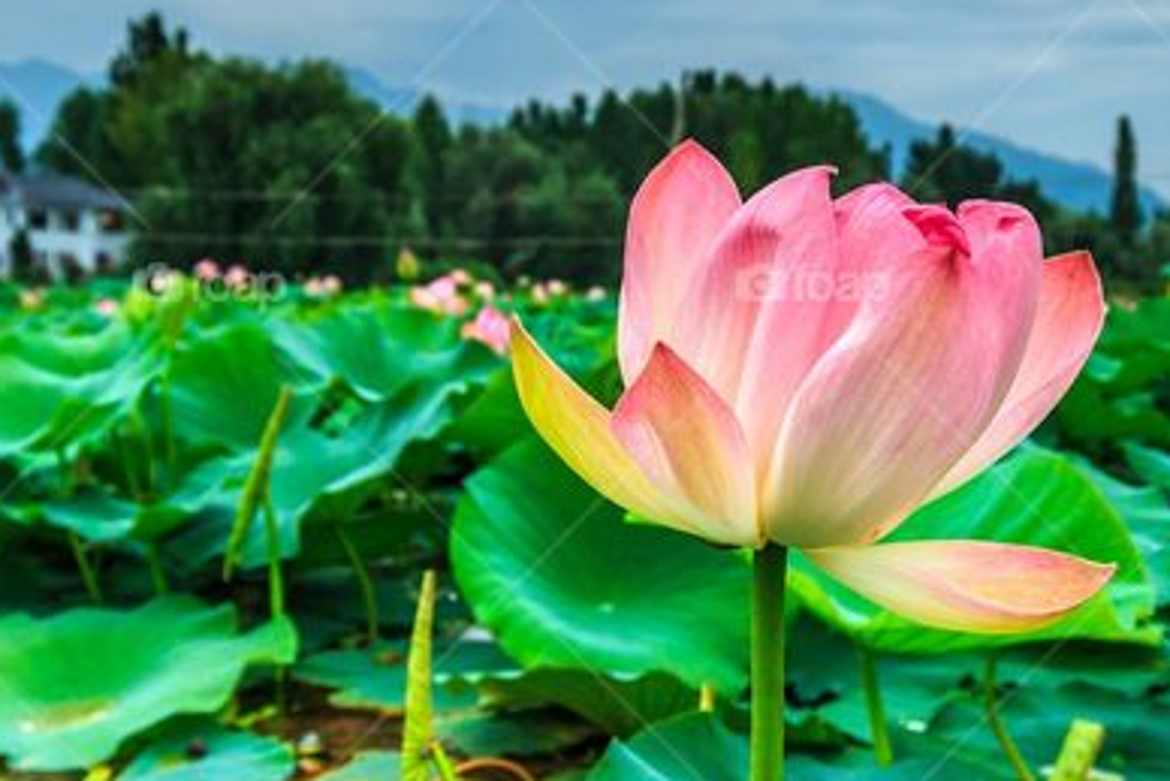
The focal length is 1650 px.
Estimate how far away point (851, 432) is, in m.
0.593
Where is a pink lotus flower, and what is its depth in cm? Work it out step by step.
Pixel: (833, 378)
Opposite edges: (514, 330), (1111, 571)
Size in pixels = √((1111 − 514)² + (571 − 330)²) = 644 px
True size ≈ 23.2 cm
Distance from the camera = focal length × true size ÷ size in pixels = 1650 × 23.2 ÷ 644 = 59.4 cm
